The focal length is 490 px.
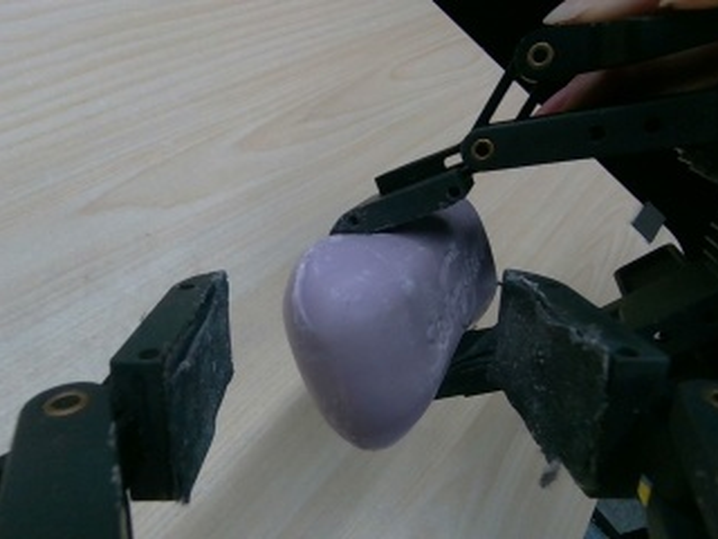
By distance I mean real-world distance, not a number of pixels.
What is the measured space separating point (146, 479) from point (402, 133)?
293mm

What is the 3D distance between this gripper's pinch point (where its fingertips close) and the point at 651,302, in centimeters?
7.7

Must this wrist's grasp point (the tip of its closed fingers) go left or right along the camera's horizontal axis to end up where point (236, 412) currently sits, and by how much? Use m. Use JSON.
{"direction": "left", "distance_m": 0.051}

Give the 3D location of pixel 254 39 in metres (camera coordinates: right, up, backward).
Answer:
(-0.067, 0.148, -0.308)

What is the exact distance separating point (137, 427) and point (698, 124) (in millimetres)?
122

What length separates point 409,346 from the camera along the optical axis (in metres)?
0.118

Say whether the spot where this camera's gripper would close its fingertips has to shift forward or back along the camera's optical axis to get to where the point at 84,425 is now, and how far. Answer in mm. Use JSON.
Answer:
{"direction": "back", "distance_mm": 54}

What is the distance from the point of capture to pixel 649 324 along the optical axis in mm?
123

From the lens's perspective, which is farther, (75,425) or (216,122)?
(216,122)

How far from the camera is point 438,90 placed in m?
0.376

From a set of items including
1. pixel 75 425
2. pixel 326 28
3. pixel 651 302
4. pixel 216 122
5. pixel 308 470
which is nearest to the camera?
pixel 75 425

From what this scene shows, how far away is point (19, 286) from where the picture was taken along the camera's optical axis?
0.175 m

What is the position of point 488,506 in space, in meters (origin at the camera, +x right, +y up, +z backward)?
(0.058, -0.107, -0.222)

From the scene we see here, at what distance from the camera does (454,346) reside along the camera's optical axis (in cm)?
13.3

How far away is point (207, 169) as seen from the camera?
9.51 inches

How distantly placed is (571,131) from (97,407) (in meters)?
0.109

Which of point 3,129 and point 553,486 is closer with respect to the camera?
point 3,129

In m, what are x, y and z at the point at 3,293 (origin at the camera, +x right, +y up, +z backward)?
(-0.133, -0.009, -0.172)

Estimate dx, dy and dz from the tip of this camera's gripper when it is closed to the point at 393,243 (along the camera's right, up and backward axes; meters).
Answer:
(0.007, 0.014, -0.014)

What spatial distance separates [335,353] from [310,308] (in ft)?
0.038

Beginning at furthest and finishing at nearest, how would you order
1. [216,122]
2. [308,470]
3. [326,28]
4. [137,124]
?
1. [326,28]
2. [216,122]
3. [137,124]
4. [308,470]

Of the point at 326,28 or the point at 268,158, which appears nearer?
the point at 268,158

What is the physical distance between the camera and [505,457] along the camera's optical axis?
9.47 inches

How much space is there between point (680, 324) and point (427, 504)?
0.133 metres

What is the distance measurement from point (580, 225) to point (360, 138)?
18.3 cm

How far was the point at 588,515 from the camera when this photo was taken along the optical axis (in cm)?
24.5

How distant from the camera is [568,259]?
0.345 m
